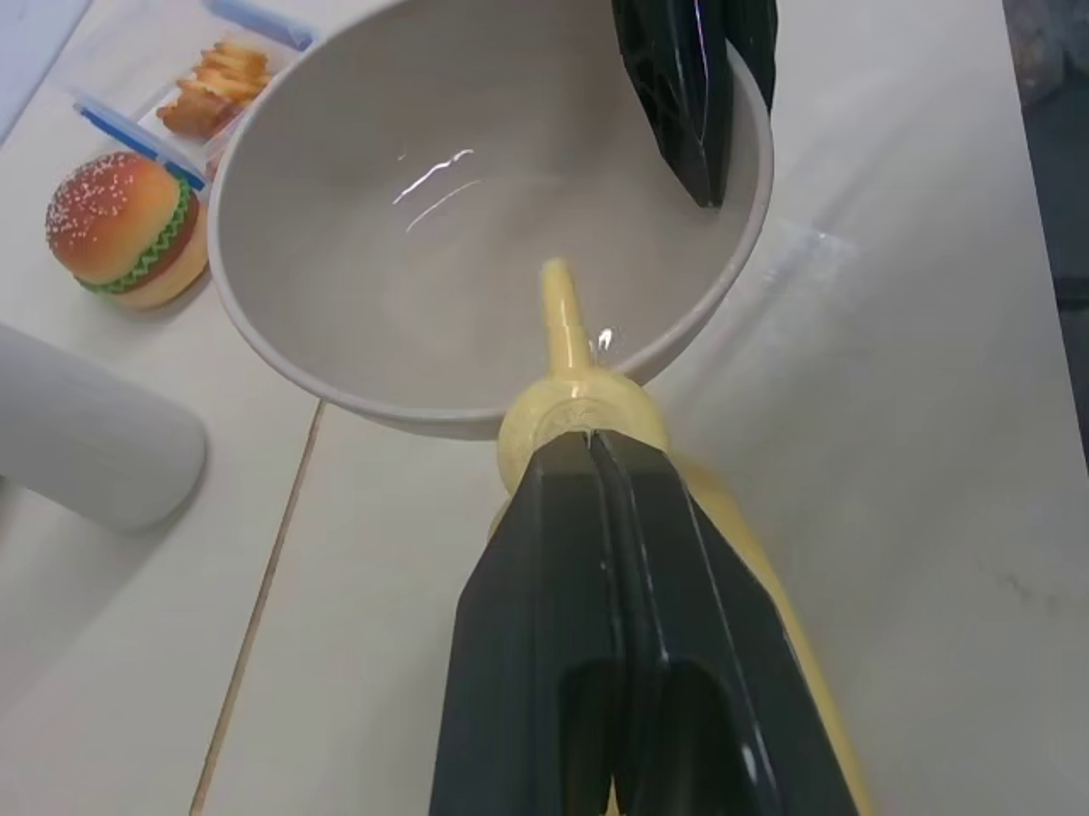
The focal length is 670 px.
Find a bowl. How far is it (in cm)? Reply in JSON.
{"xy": [455, 143], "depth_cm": 19.4}
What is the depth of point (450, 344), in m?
0.18
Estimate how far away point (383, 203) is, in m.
0.19
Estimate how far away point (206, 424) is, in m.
0.39
